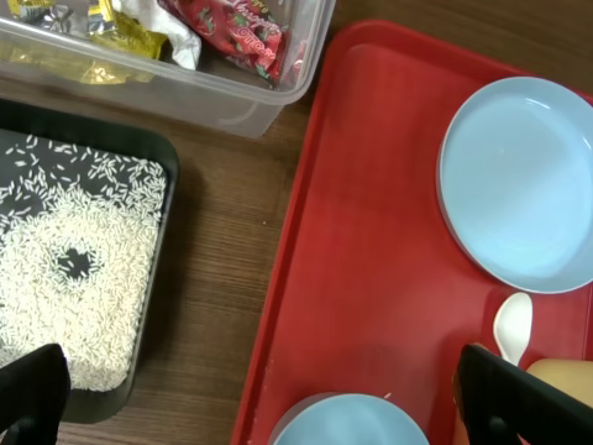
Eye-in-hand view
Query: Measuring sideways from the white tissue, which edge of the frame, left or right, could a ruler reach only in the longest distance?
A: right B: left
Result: A
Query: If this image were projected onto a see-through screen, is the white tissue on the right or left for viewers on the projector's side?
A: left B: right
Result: A
